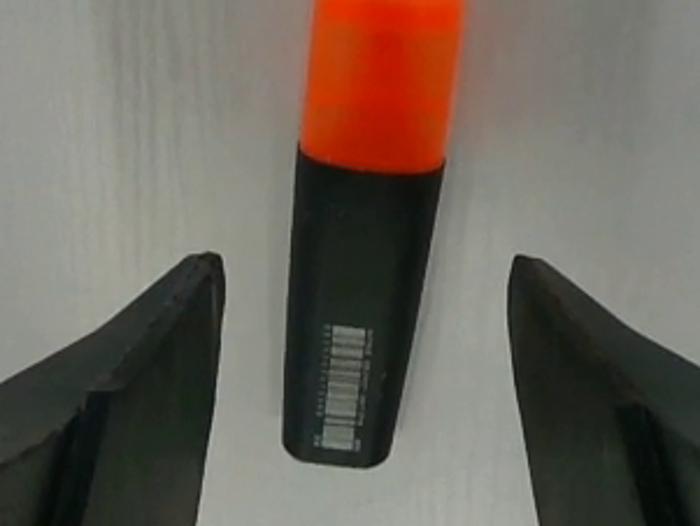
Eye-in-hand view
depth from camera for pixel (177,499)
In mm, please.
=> about 122 millimeters
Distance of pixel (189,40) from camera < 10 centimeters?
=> no
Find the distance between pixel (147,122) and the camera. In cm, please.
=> about 17.8 centimeters
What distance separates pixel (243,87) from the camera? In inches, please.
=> about 6.8 inches
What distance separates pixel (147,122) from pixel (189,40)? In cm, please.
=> about 1.9 centimeters
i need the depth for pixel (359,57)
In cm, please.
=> about 15.4 centimeters
